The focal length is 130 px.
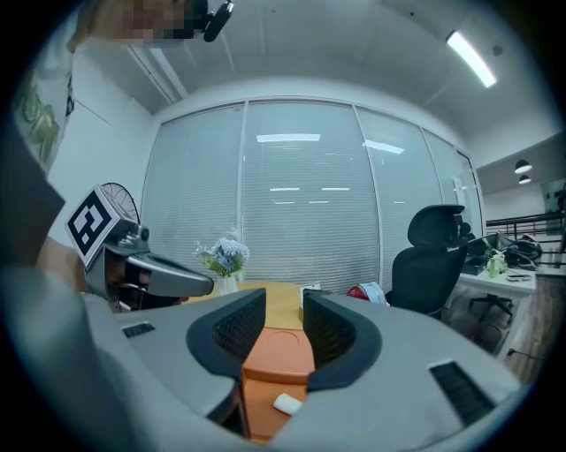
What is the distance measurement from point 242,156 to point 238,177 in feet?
0.61

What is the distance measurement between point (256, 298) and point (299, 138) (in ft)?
4.04

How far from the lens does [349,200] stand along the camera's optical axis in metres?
0.97

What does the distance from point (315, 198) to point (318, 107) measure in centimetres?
99.5

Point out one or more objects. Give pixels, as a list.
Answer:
- box [280, 354]

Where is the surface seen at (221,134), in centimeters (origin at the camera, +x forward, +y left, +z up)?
(102.6, 56.7, 81.9)

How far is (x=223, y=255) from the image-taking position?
32.2 centimetres

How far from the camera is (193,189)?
97.9cm

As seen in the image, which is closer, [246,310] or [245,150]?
[246,310]

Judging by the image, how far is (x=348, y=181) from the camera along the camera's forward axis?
0.99 meters

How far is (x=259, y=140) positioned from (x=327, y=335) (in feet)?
4.10

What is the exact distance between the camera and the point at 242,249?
33.8 centimetres

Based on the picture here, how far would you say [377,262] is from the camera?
931 millimetres

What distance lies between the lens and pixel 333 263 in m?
0.93

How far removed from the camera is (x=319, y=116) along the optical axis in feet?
3.45

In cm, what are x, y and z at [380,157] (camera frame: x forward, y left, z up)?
(101.2, -91.3, 62.2)

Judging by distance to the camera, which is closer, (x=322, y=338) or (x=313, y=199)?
(x=322, y=338)
